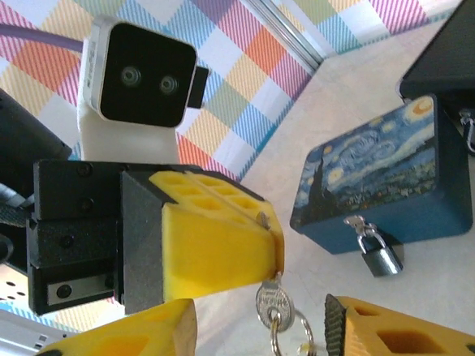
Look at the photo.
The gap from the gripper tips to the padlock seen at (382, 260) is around 26.2 cm.
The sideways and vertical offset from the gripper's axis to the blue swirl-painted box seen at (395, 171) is 12.9 cm to the right and 4.0 cm down.
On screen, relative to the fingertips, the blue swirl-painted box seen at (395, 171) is higher.
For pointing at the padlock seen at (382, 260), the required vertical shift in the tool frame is down.
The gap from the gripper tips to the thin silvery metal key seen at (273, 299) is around 1.6 cm.
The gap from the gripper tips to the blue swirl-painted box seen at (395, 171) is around 25.0 cm.
